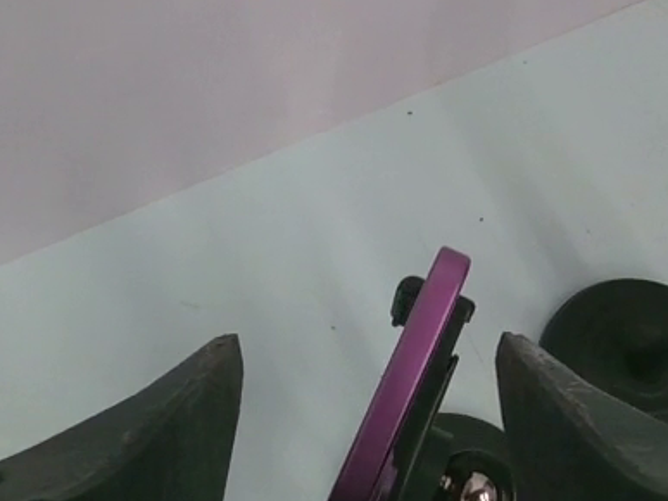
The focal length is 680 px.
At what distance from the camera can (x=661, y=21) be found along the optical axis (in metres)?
0.48

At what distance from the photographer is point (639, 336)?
1.233 ft

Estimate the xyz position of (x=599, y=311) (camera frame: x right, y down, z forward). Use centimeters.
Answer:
(15.7, 3.6, 38.7)

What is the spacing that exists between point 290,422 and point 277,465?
0.03m

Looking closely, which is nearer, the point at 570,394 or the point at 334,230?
the point at 570,394

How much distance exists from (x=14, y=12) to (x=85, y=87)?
5.3 cm

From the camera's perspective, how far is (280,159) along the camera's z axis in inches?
17.91

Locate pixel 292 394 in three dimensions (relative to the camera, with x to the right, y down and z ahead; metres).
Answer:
(-0.024, 0.085, 0.399)

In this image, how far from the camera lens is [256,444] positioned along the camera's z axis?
38.8 centimetres

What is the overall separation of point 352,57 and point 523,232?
15.2cm

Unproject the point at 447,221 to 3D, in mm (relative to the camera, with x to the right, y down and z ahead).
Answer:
(74, -18, 436)

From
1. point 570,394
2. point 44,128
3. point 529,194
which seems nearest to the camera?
point 570,394

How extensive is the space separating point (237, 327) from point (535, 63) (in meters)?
0.28

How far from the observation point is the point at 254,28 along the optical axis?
0.35 m

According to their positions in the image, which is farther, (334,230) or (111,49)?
(334,230)

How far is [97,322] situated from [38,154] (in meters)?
0.12

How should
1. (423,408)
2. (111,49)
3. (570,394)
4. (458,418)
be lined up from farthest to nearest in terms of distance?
(458,418), (111,49), (423,408), (570,394)

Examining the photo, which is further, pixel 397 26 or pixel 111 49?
pixel 397 26

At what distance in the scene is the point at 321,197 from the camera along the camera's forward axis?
1.477 ft

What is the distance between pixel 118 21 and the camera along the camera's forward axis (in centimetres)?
31.3

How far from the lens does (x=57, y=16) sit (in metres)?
0.30

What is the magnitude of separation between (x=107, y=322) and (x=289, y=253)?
0.12 m

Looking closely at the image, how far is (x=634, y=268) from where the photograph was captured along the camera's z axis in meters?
0.41
